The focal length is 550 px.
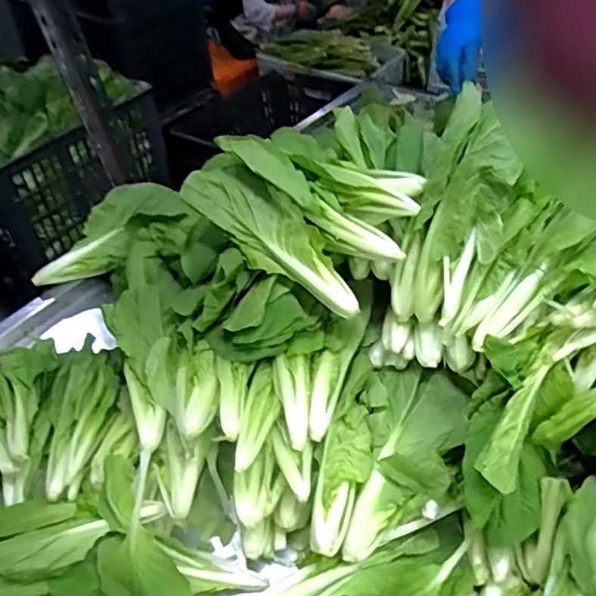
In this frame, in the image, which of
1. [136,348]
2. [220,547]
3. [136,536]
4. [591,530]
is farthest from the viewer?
[136,348]

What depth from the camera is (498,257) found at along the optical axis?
41.4 cm

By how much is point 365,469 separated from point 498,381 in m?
0.122

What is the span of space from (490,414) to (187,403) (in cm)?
23.8

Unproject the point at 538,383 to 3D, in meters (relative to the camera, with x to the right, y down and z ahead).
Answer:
(0.177, 0.063, 0.401)

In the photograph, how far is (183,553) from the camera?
1.394ft

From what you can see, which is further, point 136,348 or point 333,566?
point 136,348

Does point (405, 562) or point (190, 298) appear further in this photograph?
point (190, 298)

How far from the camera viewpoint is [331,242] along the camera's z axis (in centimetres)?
46.7

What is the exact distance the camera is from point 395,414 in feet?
1.483

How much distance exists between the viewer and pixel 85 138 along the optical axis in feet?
4.318

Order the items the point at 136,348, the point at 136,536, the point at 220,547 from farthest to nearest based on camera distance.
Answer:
the point at 136,348
the point at 220,547
the point at 136,536

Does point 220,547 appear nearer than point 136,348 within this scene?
Yes

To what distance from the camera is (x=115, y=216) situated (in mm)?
699

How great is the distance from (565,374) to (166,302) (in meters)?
0.383

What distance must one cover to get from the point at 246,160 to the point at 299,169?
50mm

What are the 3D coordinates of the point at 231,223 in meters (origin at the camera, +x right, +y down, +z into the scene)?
(-0.062, -0.069, 0.510)

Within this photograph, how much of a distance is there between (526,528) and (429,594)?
0.282 feet

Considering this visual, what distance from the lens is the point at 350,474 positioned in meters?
0.416

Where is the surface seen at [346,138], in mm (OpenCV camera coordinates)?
(43, -144, 495)

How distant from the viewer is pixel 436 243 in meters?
0.431

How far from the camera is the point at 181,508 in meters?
0.422
